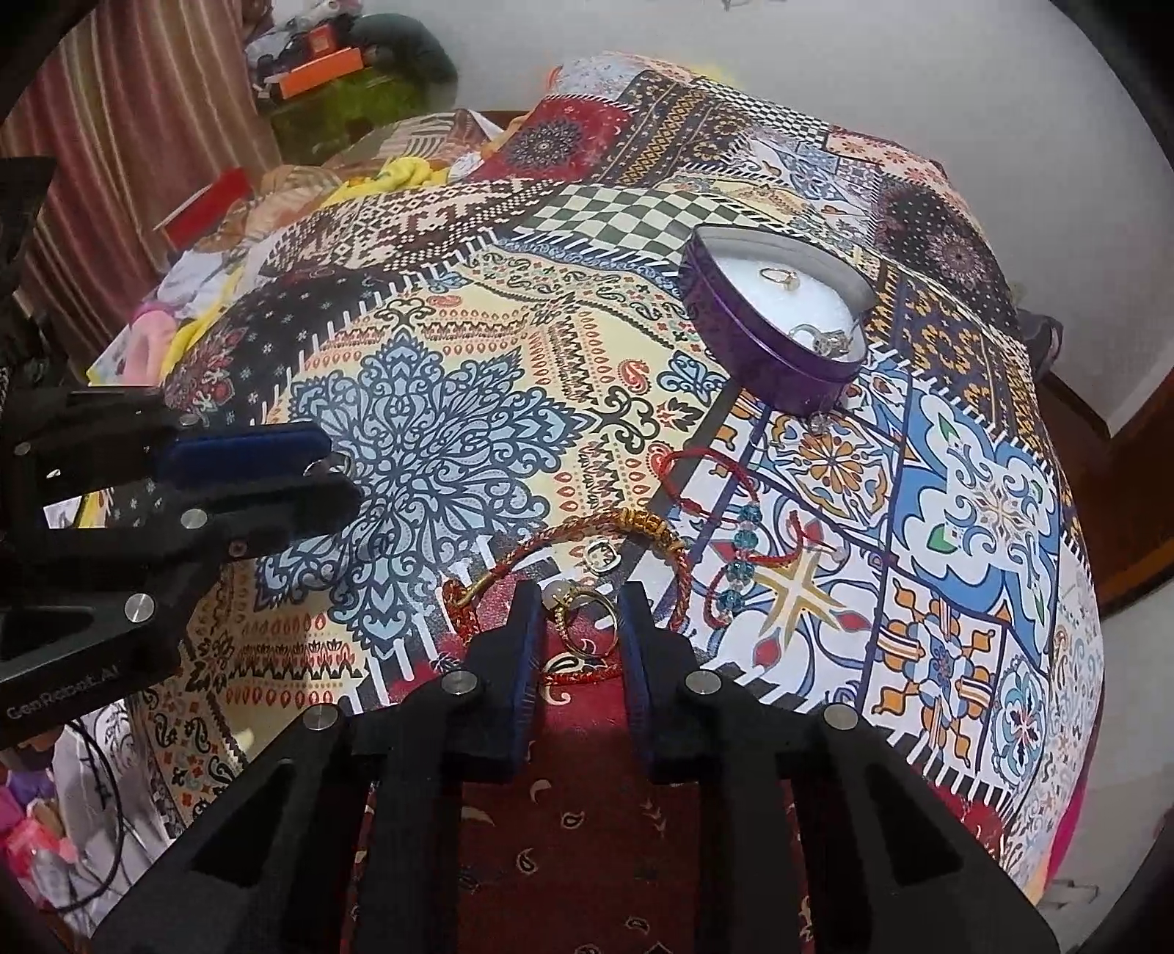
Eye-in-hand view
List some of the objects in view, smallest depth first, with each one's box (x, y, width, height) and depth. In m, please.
- blue beaded red bracelet: [654, 448, 152, 181], 0.123 m
- red braided bracelet: [442, 507, 251, 178], 0.125 m
- silver ring: [788, 324, 63, 36], 0.159 m
- silver ring: [807, 412, 23, 25], 0.171 m
- purple heart-shaped box: [680, 225, 197, 192], 0.179 m
- yellow cloth: [320, 156, 128, 52], 0.493 m

